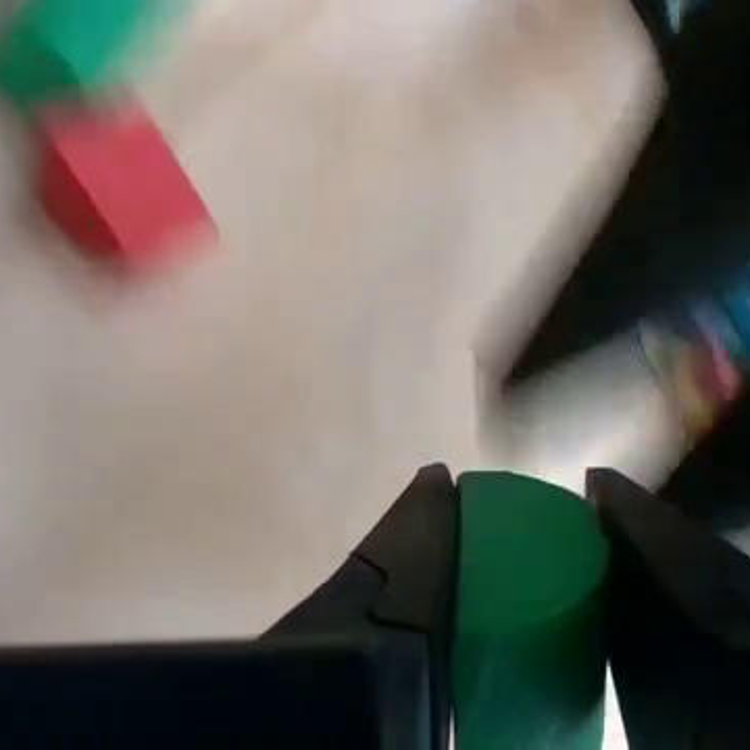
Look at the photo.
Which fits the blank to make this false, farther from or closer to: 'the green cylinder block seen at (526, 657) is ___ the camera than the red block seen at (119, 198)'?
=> Farther from
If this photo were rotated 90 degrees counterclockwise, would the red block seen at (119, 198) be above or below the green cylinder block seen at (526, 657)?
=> Below
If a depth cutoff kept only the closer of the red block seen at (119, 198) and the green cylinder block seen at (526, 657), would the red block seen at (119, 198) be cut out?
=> Yes
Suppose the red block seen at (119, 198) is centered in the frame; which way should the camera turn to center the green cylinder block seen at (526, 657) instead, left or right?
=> Right
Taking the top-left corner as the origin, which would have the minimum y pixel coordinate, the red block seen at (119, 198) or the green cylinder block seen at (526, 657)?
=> The red block
